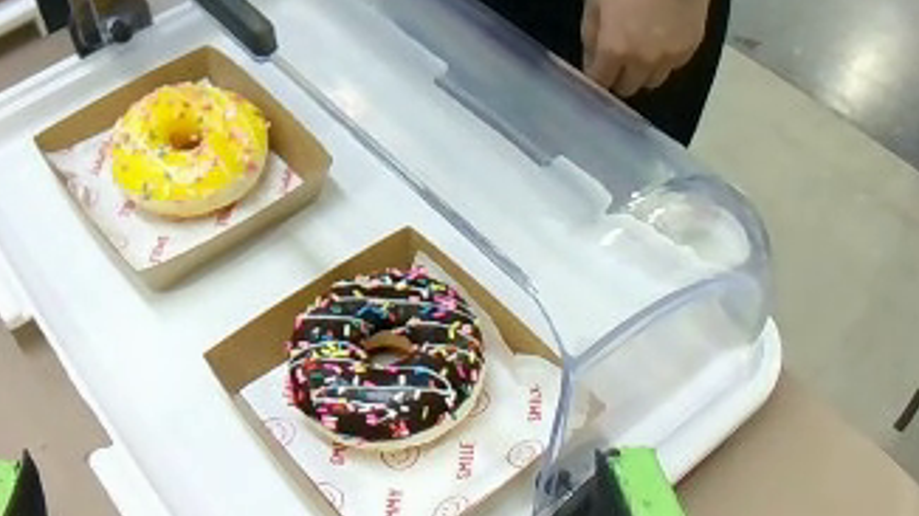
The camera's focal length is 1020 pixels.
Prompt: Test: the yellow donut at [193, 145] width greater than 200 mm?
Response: No

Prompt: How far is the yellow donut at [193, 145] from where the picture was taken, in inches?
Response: Around 23.8 in

